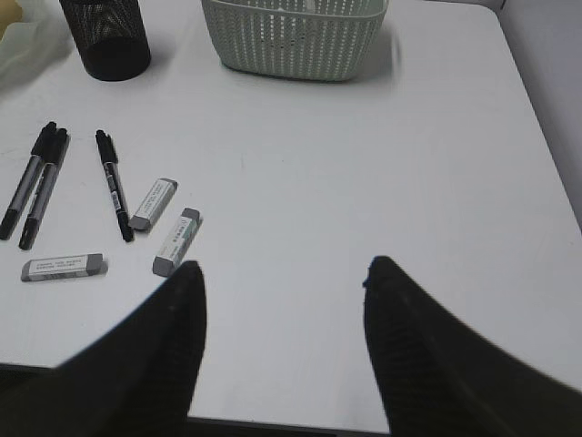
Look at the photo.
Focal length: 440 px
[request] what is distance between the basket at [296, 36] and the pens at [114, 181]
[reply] 9.0 inches
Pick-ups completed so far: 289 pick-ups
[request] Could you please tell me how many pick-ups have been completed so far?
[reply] 289 pick-ups.
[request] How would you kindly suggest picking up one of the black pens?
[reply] Grip it gently across its middle, please.
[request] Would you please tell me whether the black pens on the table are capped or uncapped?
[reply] The black pens appear to be capped.
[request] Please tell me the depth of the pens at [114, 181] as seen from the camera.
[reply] 15.8 inches
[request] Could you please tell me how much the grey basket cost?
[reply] I'm sorry, but I can't tell the basket's price from a photo.
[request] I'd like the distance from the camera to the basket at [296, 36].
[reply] 18.0 inches
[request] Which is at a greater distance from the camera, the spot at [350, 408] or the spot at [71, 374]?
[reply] The spot at [350, 408]
